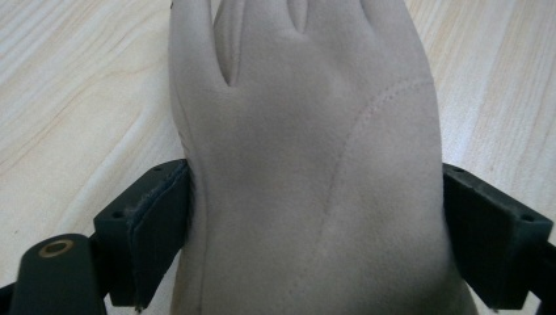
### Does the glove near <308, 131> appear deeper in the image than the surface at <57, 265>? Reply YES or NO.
YES.

